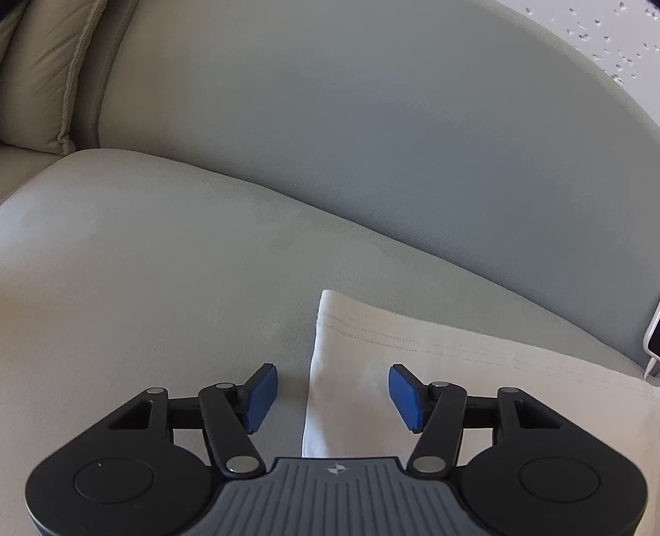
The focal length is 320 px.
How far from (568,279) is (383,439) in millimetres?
260

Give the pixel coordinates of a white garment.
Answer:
(463, 380)

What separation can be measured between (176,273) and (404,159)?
0.677 feet

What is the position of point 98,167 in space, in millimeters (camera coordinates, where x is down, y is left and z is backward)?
(-107, 232, -247)

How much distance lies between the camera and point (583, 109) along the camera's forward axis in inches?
8.18

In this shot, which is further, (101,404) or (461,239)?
(461,239)

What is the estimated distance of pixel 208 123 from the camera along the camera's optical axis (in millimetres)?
289

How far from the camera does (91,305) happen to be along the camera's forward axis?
0.155m

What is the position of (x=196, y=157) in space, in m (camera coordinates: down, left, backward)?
(-0.119, 0.140, -0.302)

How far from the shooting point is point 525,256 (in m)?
0.267

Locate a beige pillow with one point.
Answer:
[39, 67]

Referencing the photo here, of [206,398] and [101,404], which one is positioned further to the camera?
[101,404]

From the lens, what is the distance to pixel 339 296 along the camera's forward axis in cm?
20.2

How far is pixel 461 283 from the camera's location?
9.72 inches

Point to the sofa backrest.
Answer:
[378,122]

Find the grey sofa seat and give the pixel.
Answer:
(142,272)

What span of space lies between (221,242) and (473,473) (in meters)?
0.203

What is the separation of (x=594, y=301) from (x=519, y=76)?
0.802ft

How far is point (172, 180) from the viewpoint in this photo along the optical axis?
0.249 meters

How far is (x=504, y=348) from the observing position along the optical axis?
207mm

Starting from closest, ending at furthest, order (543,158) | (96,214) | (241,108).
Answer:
(96,214) → (543,158) → (241,108)
